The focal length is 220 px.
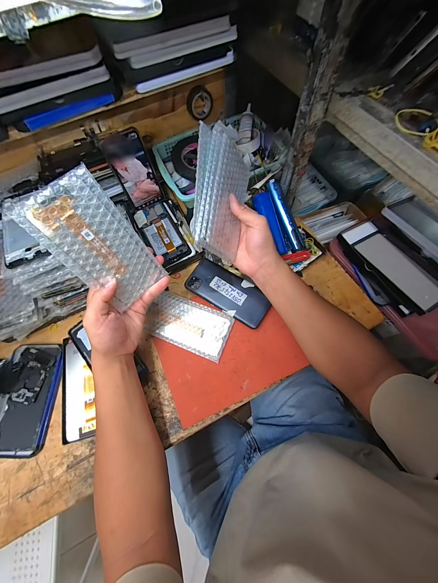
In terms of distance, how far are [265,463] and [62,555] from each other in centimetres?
56.0

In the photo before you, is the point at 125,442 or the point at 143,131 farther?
the point at 143,131

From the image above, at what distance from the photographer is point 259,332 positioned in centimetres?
41.0

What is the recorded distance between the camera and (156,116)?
1.547ft

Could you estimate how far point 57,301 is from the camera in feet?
1.290

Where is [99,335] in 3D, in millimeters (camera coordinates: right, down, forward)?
(-152, 57, 287)

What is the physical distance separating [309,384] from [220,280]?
0.325m

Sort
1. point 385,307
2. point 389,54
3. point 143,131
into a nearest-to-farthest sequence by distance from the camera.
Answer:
point 389,54 → point 385,307 → point 143,131

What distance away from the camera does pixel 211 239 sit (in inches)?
12.28

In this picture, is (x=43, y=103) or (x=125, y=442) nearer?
(x=125, y=442)

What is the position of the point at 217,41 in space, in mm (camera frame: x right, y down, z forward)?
(-3, -392, 352)

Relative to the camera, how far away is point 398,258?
0.453 metres

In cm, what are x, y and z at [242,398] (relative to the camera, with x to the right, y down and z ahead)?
(3.9, 17.6, 37.1)

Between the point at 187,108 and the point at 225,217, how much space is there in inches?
12.72

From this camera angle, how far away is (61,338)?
42.0 cm

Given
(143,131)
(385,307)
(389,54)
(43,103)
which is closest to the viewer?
(389,54)

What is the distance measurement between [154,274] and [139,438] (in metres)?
0.230

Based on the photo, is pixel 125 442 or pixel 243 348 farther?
pixel 243 348

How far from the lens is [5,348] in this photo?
0.428m

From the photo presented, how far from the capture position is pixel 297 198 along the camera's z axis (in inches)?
26.25

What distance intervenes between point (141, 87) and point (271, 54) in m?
0.225

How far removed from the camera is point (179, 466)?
49.9 centimetres

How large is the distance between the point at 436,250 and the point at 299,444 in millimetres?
427
